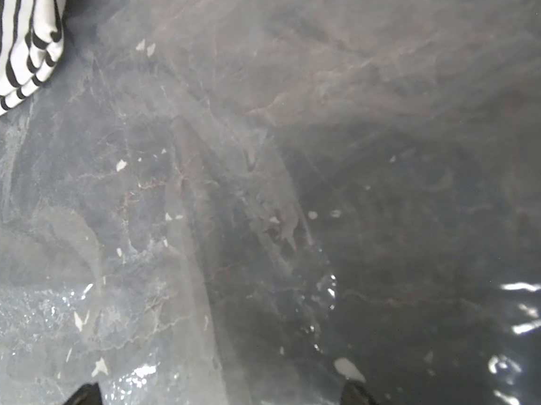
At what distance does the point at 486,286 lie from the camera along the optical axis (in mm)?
91

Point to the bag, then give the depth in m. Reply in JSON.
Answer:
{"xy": [34, 301], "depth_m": 0.153}

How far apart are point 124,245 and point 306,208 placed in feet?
0.275

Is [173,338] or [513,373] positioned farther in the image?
[173,338]

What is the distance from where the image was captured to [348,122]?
10.8 cm

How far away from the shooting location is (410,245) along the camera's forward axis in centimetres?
9.8

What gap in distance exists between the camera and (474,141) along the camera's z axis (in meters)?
0.096

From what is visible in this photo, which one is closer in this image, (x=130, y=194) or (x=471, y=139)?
(x=471, y=139)

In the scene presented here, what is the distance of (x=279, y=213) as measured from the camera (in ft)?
0.369

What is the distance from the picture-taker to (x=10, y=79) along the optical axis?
6.40 inches

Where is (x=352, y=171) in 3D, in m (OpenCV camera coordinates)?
(0.025, -0.009, 0.106)

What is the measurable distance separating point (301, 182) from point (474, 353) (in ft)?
0.214

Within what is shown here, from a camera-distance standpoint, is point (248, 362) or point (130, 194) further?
point (130, 194)

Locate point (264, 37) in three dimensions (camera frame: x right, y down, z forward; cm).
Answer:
(-0.3, -5.7, 12.2)

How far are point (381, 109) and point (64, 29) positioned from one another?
172mm

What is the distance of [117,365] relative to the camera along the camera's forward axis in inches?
5.11

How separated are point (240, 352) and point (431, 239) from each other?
7.1 cm

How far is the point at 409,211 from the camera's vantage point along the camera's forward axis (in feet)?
0.326
